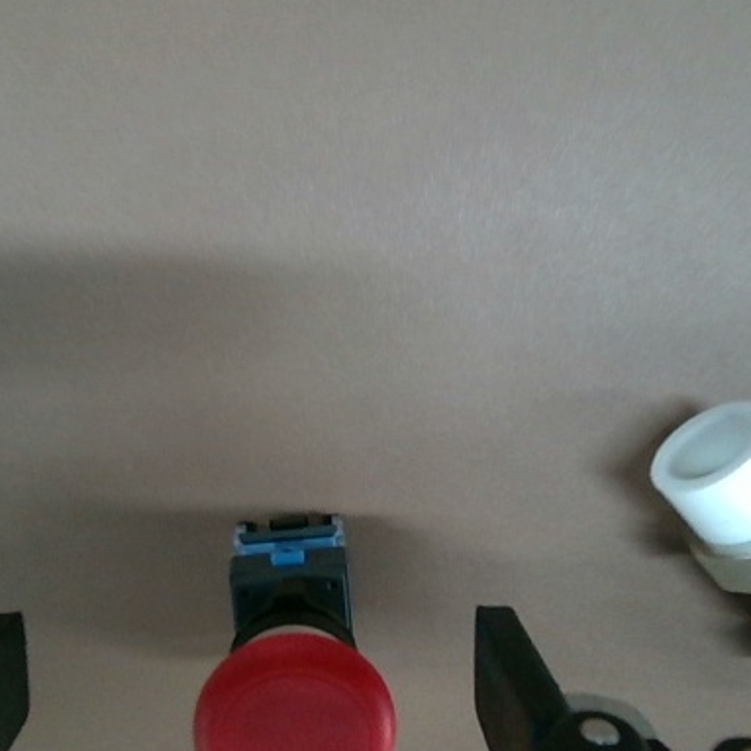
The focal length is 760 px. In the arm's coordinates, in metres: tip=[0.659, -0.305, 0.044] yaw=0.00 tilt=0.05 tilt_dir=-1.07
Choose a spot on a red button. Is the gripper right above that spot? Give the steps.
Red button: pixel (293, 714)
Spot straight below the gripper: (254, 627)
Offset right in the image ≈ 0.008 m
Offset up in the image ≈ -0.008 m
Image right, in the arm's axes = (cos(yaw), sin(yaw)) = (cos(0.00), sin(0.00)) = (1.000, 0.000)
Image up, in the arm's axes = (-sin(yaw), cos(yaw)) = (0.000, 1.000)
Move = offset right × image right + offset up × image up = 0.008 × (1.000, 0.000) + (-0.008) × (0.000, 1.000) = (0.008, -0.008) m
Goal = tip + move = (0.659, -0.305) + (0.008, -0.008) = (0.667, -0.313) m
Length of the move = √(0.008² + (-0.008)²) = 0.011 m
Lined up (within 0.02 m)? 0.011 < 0.02, so yes
